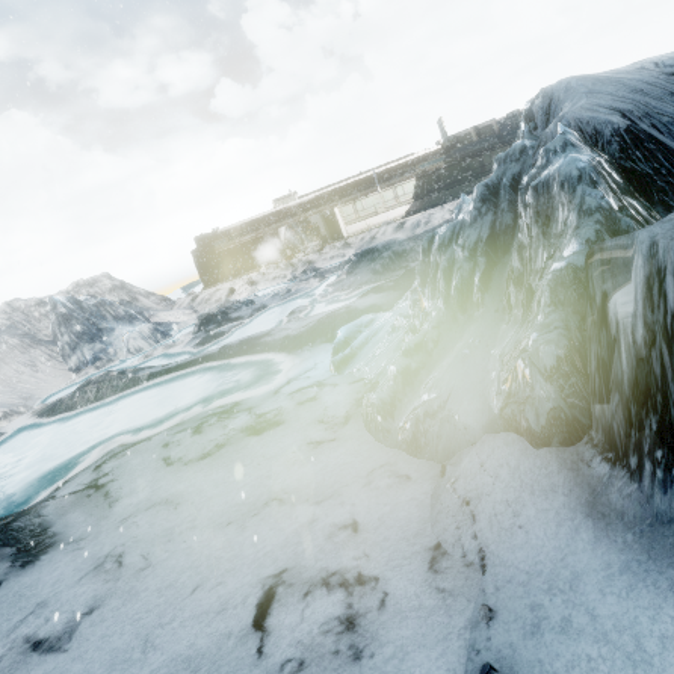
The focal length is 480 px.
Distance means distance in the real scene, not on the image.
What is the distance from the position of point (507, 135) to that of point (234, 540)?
3910 cm

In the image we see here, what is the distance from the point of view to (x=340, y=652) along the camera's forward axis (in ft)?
18.1

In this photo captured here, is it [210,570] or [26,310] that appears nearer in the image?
[210,570]

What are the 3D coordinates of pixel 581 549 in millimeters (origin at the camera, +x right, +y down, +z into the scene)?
(2460, 2115, 5437)

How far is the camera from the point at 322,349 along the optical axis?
16.6 metres

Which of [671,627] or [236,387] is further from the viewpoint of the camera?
[236,387]

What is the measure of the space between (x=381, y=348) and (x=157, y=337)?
2164 centimetres

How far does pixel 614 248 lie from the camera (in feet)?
16.6

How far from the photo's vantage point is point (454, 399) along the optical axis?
8.18 m

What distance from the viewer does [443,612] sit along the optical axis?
18.5 ft

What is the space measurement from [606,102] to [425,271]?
4.39 m

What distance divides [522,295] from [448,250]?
2316 mm

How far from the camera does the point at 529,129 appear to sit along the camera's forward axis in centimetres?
977

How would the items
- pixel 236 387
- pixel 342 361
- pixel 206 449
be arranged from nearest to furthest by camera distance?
pixel 206 449 → pixel 342 361 → pixel 236 387

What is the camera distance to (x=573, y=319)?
6.29 m

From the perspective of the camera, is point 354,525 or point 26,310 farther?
point 26,310

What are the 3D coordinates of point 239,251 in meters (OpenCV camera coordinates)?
(-8.92, -7.86, 42.78)

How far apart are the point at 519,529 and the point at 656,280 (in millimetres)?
3179

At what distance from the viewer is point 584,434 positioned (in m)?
6.30

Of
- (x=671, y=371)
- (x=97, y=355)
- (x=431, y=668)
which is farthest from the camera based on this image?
(x=97, y=355)

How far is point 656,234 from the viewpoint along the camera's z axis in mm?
4508

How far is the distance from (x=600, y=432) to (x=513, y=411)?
3.96ft

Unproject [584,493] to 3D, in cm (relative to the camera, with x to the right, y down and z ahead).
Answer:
(274, 170, 590)
